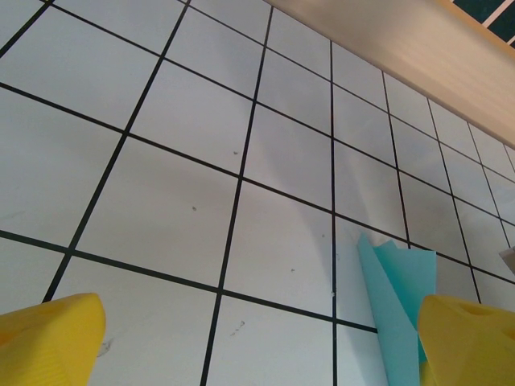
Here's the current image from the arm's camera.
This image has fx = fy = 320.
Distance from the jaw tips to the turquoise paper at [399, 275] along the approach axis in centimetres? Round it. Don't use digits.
fifteen centimetres
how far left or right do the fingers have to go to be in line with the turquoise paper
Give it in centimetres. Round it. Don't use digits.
thirteen centimetres right
